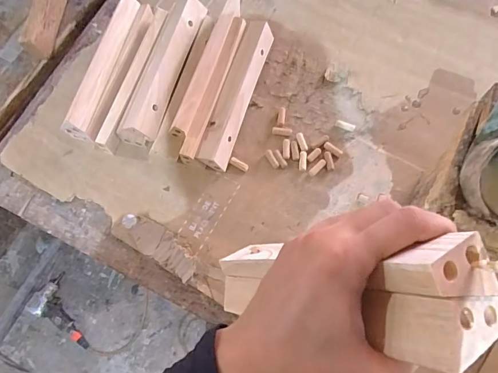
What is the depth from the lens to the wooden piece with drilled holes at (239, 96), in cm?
61.5
